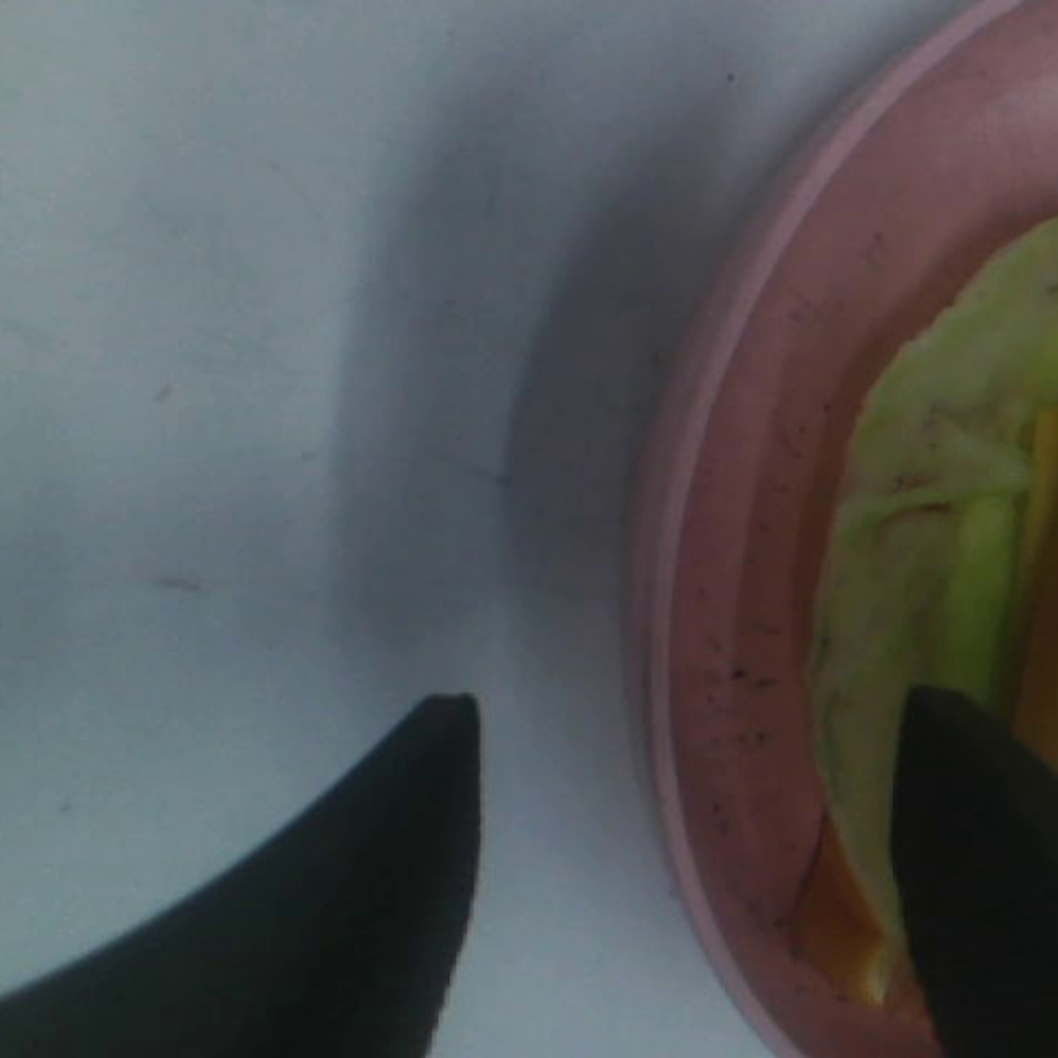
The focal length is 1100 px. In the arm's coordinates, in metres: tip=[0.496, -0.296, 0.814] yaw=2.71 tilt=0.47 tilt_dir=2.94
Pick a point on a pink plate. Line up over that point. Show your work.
Pink plate: at (1045, 109)
Going straight down, the gripper lands at: (518, 601)
Gap right in the picture ~ 0.088 m
Gap up in the picture ~ 0.075 m
Picture right, in the arm's axes = (cos(yaw), sin(yaw)) = (cos(2.71), sin(2.71)) = (-0.908, 0.418)
Picture up, in the arm's axes = (-sin(yaw), cos(yaw)) = (-0.418, -0.908)
Move = gap right * picture right + gap up * picture up = 0.088 * (-0.908, 0.418) + 0.075 * (-0.418, -0.908) = (-0.111, -0.031) m
New position = tip + move = (0.496, -0.296) + (-0.111, -0.031) = (0.385, -0.327) m
Length of the move = sqrt((-0.111)**2 + (-0.031)**2) = 0.115 m
Lined up before the move (within 0.02 m)? 0.115 >= 0.02, so no
